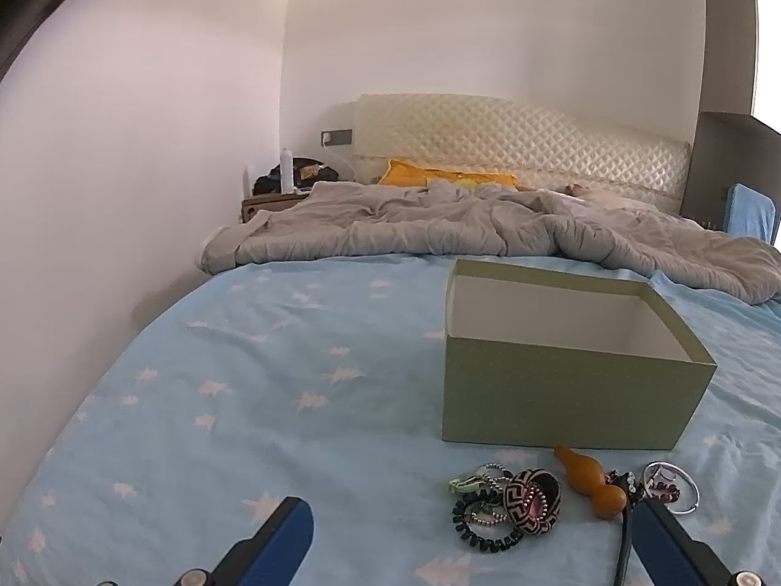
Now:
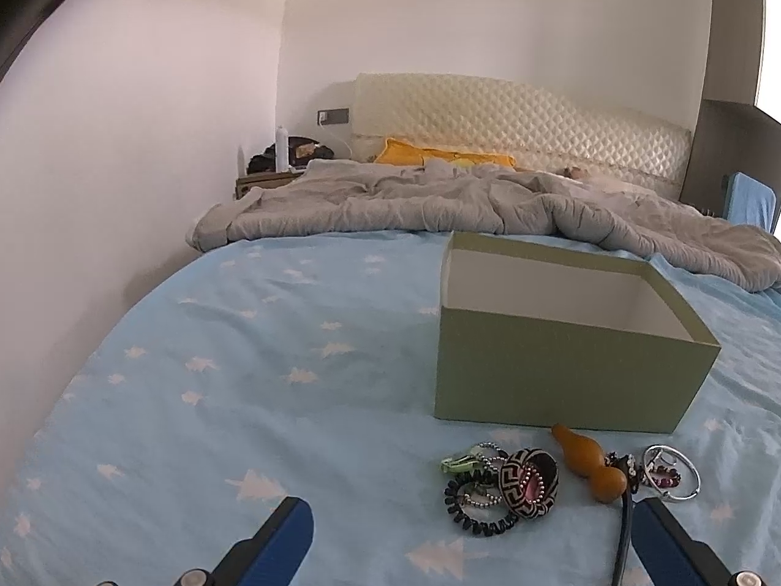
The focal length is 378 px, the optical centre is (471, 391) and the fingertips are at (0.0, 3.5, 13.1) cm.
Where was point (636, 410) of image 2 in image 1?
[636, 428]
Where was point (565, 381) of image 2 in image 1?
[566, 404]
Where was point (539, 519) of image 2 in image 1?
[542, 536]
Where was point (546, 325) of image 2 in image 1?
[547, 353]
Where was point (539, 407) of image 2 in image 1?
[542, 428]
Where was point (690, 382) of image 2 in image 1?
[687, 401]
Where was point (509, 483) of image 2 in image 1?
[513, 502]
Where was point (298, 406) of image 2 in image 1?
[308, 429]
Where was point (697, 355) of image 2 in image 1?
[694, 375]
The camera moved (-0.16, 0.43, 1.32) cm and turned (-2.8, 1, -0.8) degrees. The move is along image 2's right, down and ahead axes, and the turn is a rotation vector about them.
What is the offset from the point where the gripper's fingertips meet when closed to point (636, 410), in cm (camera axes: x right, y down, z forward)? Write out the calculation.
Match in image 1: (636, 428)
Lens distortion: too large to triangulate
Estimated depth ≈ 31.0 cm
Right of the camera ≈ 14.5 cm
Down from the camera ≈ 1.7 cm
Offset = (right, down, depth) − fingertips = (14.5, 1.7, 31.0) − (0.0, 3.5, 13.1) = (14.5, -1.8, 17.9) cm
If I closed now, would that point be between the fingertips? no
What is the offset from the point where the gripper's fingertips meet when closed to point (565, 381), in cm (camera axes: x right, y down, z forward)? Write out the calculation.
Match in image 1: (566, 404)
Lens distortion: small
With the camera's turn undone = (566, 404) rotated by (2.8, -1, 0.8) degrees = (559, 387)
Parallax in x = 559 − 565 = -6 px, too small to triangulate
Estimated depth ≈ 28.8 cm
Right of the camera = (x − centre x) × depth / focal length = (565 − 471) × 28.8 / 378 = 7.2 cm
Down from the camera = (y − centre y) × depth / focal length = (381 − 391) × 28.8 / 378 = -0.8 cm
Offset = (right, down, depth) − fingertips = (7.2, -0.8, 28.8) − (0.0, 3.5, 13.1) = (7.2, -4.3, 15.7) cm
If I closed now, would that point be between the fingertips? no
